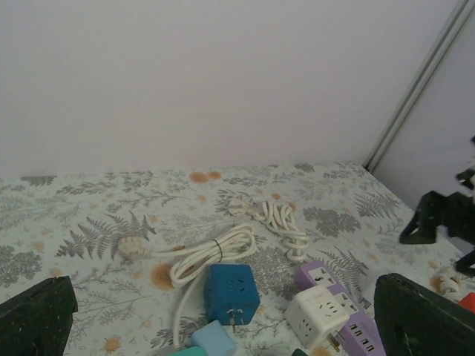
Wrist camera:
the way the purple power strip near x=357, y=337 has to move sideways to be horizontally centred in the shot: left.
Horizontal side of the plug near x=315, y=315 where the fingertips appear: left
